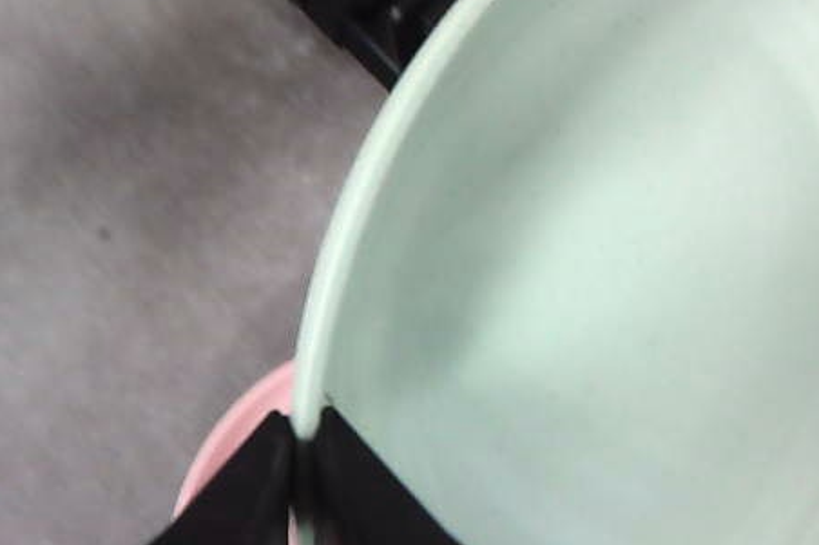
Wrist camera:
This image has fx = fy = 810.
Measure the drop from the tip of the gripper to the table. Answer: ~25 cm
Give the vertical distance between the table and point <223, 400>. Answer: ~0 cm
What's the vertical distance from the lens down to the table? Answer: ~38 cm
